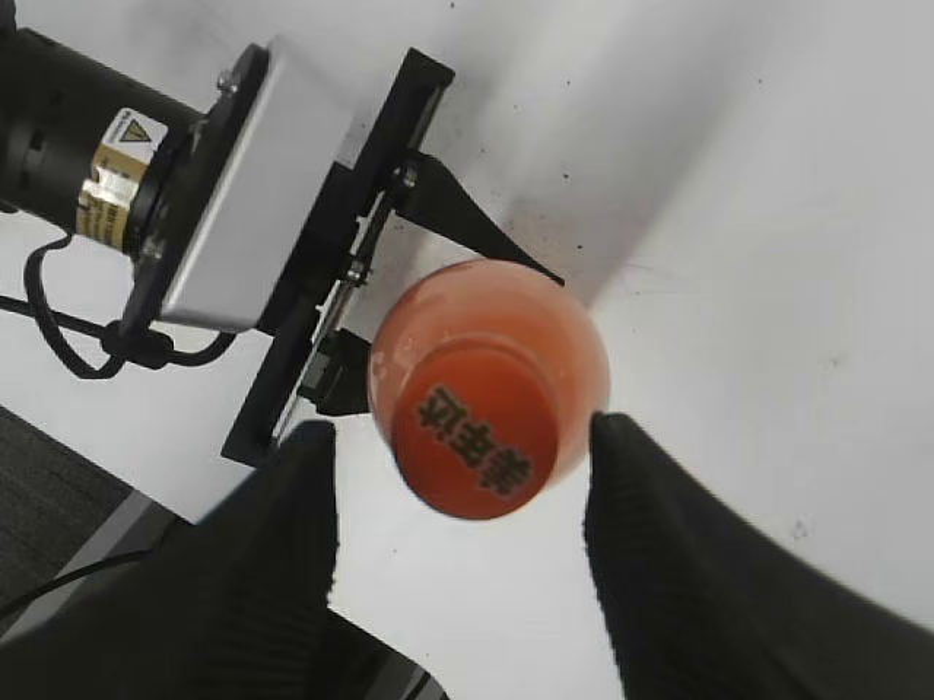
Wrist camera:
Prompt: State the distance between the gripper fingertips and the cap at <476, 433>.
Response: Roughly 0.007 m.

